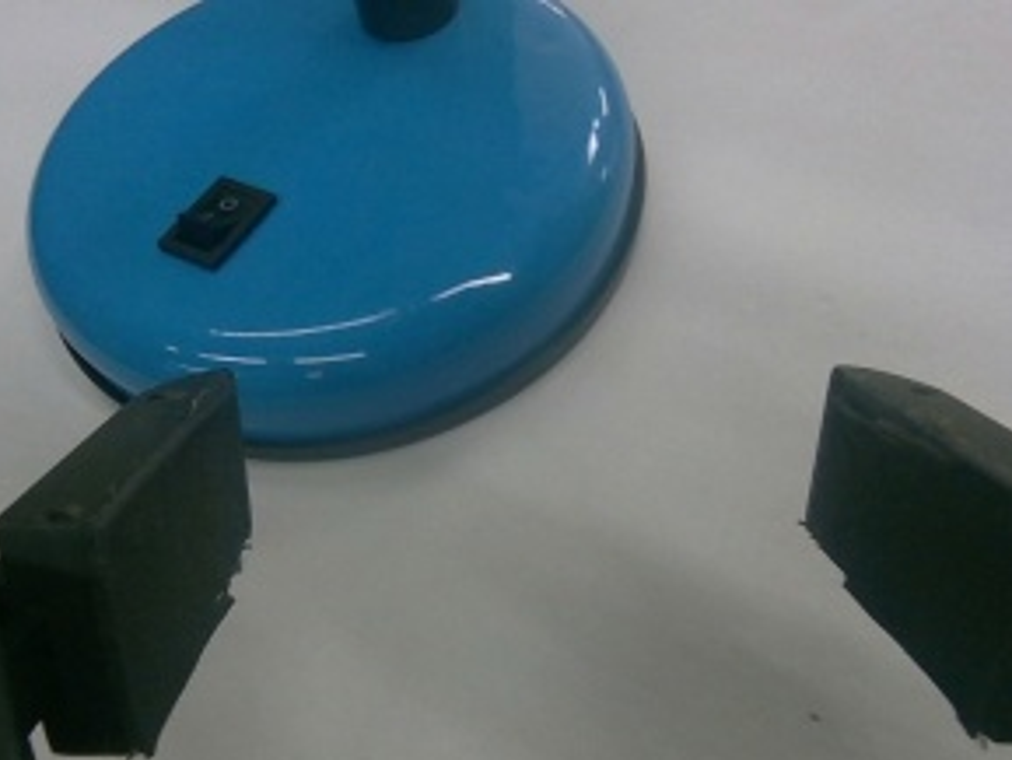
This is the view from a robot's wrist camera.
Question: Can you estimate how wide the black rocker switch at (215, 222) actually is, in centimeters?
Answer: About 2.0 cm.

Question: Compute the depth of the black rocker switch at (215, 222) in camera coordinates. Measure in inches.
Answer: About 6.0 in.

